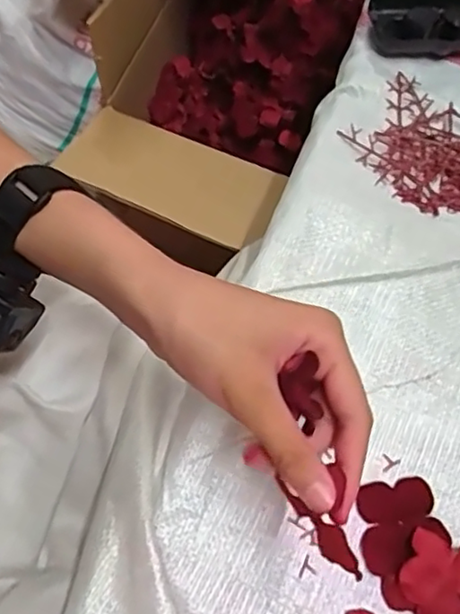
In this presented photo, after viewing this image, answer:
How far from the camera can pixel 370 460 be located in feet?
1.24

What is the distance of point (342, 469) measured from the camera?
0.888 feet

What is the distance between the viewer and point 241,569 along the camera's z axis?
35.9cm

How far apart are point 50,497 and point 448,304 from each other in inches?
11.03

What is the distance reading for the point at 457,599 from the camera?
1.126 feet

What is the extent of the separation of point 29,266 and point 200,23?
0.67 metres

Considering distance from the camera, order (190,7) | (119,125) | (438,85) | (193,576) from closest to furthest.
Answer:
(193,576)
(438,85)
(119,125)
(190,7)

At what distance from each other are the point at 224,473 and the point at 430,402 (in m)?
0.14

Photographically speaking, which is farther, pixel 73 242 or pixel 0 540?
pixel 0 540

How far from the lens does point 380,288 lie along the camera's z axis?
15.74 inches

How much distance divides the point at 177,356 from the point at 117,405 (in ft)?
0.47

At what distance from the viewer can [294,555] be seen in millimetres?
361

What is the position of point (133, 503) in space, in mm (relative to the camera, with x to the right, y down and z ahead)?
(-54, 109, 360)

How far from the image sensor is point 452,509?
1.209ft

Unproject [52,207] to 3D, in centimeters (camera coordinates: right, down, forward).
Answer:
(-8.6, -4.9, 29.9)

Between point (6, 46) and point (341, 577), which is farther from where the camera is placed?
point (6, 46)

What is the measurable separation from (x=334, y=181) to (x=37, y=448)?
10.26 inches

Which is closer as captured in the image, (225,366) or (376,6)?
(225,366)

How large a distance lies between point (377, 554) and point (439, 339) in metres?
0.14

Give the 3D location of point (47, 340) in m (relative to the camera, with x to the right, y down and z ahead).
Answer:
(-0.111, 0.020, 0.382)

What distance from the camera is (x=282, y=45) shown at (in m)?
0.76

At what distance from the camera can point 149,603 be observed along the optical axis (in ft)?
1.11

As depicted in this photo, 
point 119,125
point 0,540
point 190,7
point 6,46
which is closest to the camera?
point 0,540
